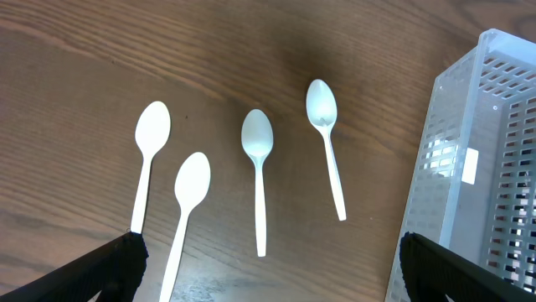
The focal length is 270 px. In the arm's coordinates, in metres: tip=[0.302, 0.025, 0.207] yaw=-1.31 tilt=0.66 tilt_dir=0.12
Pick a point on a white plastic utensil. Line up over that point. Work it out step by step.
White plastic utensil: at (257, 134)
Going straight down, the gripper lands at: (246, 218)
Offset right in the picture: about 0.010 m
Offset up in the picture: about 0.096 m
Picture right, in the arm's axes = (cos(yaw), sin(yaw)) = (cos(-1.31), sin(-1.31)) = (0.258, -0.966)
Picture up, in the arm's axes = (-sin(yaw), cos(yaw)) = (0.966, 0.258)
Move = offset right * picture right + offset up * picture up = 0.010 * (0.258, -0.966) + 0.096 * (0.966, 0.258) = (0.095, 0.015) m
Goal = tip + move = (0.302, 0.025) + (0.095, 0.015) = (0.397, 0.040) m
Length of the move = sqrt(0.095^2 + 0.015^2) = 0.096 m
Lined up to begin with (within 0.02 m)? 0.096 >= 0.02, so no
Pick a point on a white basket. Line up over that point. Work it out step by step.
White basket: at (471, 206)
Going straight down, the gripper lands at: (246, 218)
Offset right in the picture: about 0.278 m
Offset up in the picture: about 0.016 m
Picture right, in the arm's axes = (cos(yaw), sin(yaw)) = (cos(-1.31), sin(-1.31)) = (0.258, -0.966)
Picture up, in the arm's axes = (-sin(yaw), cos(yaw)) = (0.966, 0.258)
Move = offset right * picture right + offset up * picture up = 0.278 * (0.258, -0.966) + 0.016 * (0.966, 0.258) = (0.087, -0.264) m
Goal = tip + move = (0.302, 0.025) + (0.087, -0.264) = (0.389, -0.239) m
Length of the move = sqrt(0.087^2 + (-0.264)^2) = 0.278 m
Lined up to begin with (within 0.02 m)? 0.278 >= 0.02, so no
